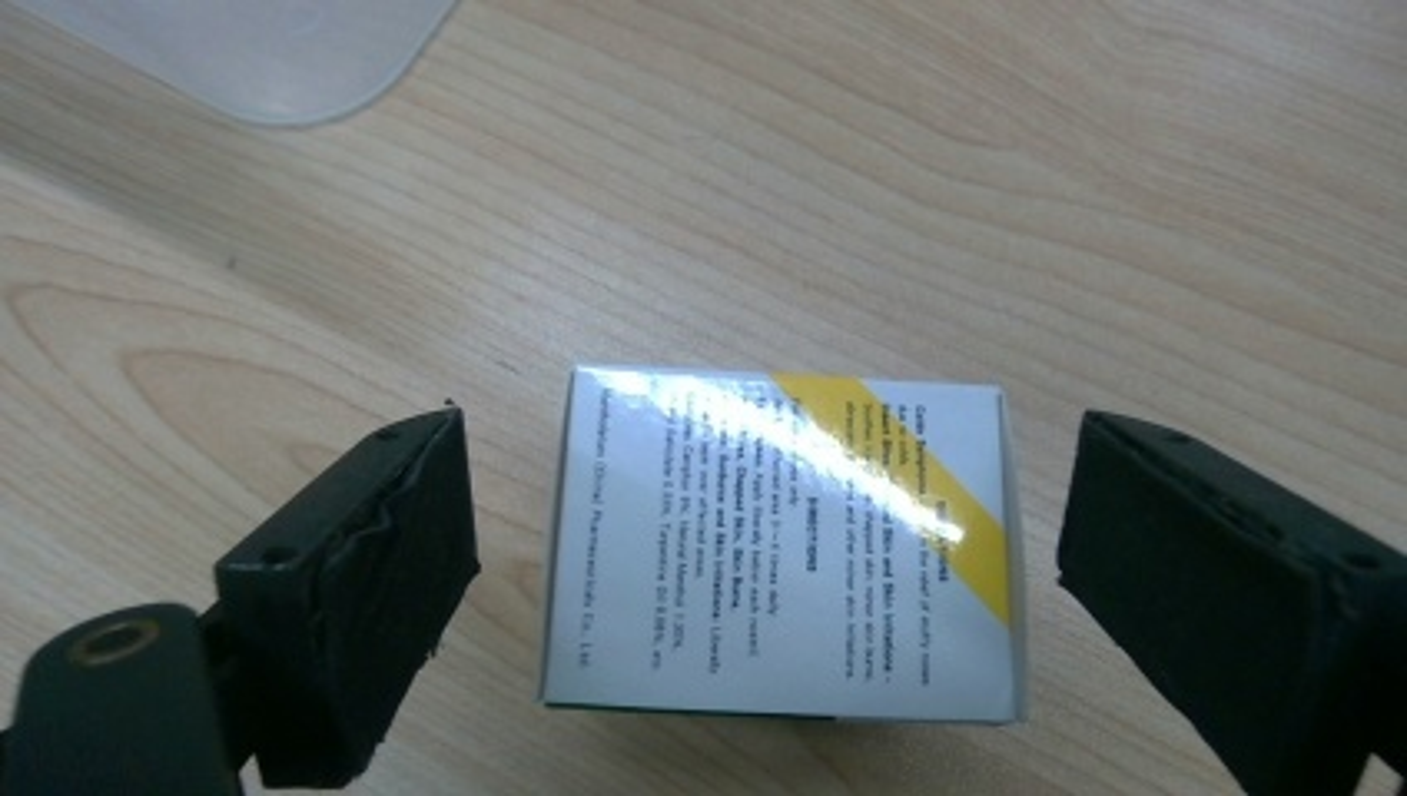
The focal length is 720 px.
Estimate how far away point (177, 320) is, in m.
0.143
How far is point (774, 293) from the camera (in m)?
0.150
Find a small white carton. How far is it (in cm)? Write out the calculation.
Position in the image: (784, 572)
Endpoints: (555, 535), (1015, 554)
Size in the image = √((1015 − 555)² + (554 − 535)²) = 460 px
True size ≈ 5.9 cm
Distance = focal length × true size / size in the image = 720 × 5.9 / 460 = 9.2 cm
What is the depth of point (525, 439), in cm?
14.0
